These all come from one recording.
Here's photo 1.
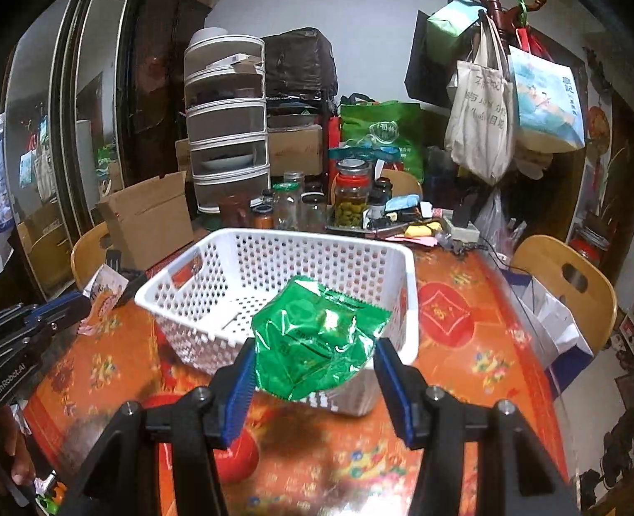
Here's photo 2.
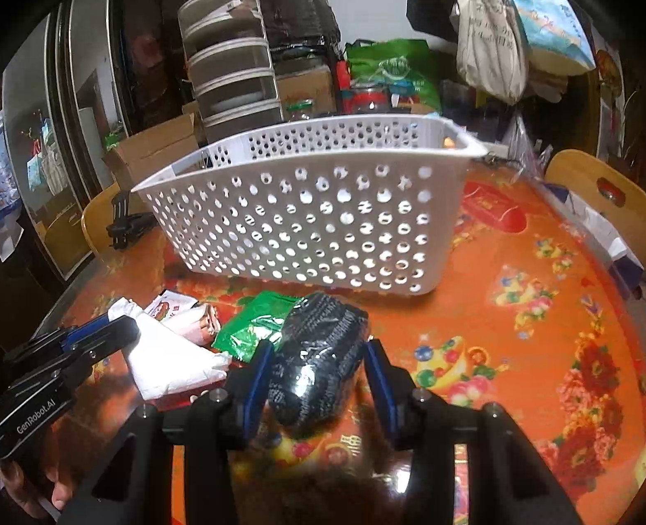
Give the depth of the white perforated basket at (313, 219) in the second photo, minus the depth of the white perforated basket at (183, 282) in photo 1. -18.0 centimeters
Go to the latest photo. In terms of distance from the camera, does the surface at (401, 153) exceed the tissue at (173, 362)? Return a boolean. false
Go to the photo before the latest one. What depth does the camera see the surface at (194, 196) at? 77.3 centimeters
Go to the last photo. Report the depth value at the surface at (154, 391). 12.6 centimeters
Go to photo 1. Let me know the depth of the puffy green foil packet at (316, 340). 11.0 centimeters
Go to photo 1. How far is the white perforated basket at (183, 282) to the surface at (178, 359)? 11.5 centimeters
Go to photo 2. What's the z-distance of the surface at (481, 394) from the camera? 12.5 centimeters
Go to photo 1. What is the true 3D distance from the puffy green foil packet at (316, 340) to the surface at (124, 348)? 39.6 centimeters
